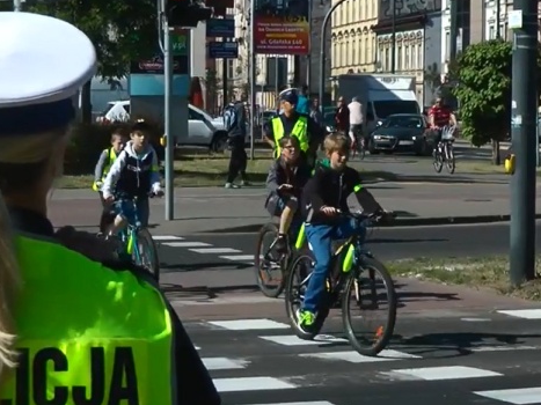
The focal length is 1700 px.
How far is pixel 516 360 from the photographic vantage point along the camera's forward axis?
37.9 feet

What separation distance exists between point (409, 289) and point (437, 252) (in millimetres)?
4293

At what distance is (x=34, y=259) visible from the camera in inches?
86.8

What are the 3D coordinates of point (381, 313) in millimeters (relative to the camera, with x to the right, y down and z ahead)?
(769, 765, 11743)

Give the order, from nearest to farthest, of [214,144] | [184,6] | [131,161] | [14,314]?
[14,314] < [131,161] < [184,6] < [214,144]

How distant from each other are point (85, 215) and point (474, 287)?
10.4m

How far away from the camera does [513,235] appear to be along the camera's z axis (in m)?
15.9

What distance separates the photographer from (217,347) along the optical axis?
1230cm

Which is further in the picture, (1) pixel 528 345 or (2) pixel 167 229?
(2) pixel 167 229

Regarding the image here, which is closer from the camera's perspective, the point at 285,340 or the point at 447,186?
the point at 285,340

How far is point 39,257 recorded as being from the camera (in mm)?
2208

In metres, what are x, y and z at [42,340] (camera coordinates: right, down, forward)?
(-0.29, 0.18, 2.18)

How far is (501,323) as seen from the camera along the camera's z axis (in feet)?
45.4

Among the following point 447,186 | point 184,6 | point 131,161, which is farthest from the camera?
point 447,186

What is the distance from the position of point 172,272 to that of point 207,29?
26061mm

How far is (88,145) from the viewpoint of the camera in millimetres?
36239

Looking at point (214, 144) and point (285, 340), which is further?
point (214, 144)

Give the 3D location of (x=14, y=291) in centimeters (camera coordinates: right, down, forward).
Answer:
(-33, 11, 217)

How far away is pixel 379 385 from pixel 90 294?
830 centimetres

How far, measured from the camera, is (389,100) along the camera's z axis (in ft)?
206

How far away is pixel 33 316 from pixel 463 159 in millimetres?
50202

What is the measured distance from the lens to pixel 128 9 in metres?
36.5

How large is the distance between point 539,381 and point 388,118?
44.8 m
